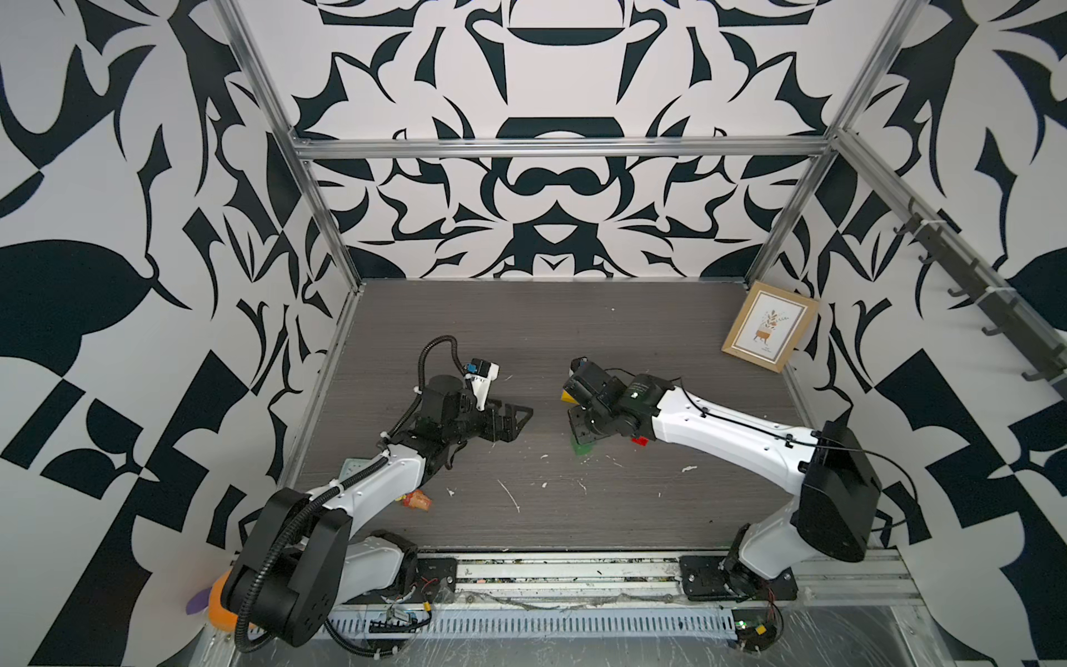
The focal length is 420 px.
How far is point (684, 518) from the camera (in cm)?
83.3
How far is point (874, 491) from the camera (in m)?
0.47
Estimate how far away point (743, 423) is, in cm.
50.2
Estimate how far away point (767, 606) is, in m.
0.73
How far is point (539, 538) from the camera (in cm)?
80.6
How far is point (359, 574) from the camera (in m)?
0.54
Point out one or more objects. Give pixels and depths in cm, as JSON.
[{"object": "aluminium base rail", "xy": [483, 579], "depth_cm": 76.8}, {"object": "wooden framed picture", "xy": [770, 327], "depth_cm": 101.4}, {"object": "white slotted cable duct", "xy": [706, 621], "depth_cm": 72.2}]
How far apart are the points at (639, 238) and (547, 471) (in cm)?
66.8
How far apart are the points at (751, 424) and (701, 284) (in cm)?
82.2
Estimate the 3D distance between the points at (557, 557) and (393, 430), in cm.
39.0
